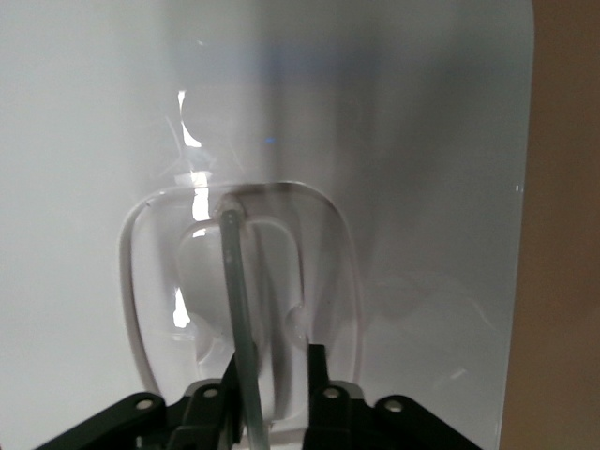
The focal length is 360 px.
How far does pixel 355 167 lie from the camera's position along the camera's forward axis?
14.9cm

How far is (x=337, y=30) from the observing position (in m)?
0.14

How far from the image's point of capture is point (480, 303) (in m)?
0.17

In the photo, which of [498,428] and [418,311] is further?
[498,428]

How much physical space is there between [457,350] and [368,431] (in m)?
0.09

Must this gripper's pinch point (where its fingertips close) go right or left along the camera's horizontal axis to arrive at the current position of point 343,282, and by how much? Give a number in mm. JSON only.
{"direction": "right", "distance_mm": 29}

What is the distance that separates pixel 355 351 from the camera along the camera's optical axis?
17.5cm

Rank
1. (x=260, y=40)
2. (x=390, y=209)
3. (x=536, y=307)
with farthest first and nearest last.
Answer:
(x=536, y=307), (x=390, y=209), (x=260, y=40)

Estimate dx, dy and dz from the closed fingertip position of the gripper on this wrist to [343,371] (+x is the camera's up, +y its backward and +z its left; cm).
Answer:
(-0.8, -1.3, -3.0)

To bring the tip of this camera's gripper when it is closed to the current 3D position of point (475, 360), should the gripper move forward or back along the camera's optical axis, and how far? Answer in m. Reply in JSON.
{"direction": "forward", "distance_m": 0.020}

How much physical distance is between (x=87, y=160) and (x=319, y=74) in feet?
0.31

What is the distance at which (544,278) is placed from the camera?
182 millimetres

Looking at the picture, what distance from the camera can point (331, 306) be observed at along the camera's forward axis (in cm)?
16.7

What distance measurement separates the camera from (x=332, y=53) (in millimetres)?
137

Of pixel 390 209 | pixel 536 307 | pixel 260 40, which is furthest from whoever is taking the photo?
pixel 536 307

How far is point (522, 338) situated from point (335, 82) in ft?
0.54

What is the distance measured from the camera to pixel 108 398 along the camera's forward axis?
0.17 meters

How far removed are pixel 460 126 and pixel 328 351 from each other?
117 mm

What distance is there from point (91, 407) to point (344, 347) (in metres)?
0.12

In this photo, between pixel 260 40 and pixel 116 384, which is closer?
pixel 260 40

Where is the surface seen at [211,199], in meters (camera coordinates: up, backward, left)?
(0.012, -0.149, 0.038)

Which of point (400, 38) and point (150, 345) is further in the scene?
point (150, 345)

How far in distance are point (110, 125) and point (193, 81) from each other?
0.04 metres

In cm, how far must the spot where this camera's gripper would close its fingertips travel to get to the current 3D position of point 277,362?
0.9

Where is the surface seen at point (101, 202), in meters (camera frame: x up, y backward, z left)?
(0.010, -0.145, 0.081)

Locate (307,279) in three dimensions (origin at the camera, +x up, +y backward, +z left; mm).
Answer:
(-23, -163, -2)

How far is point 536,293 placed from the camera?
184mm
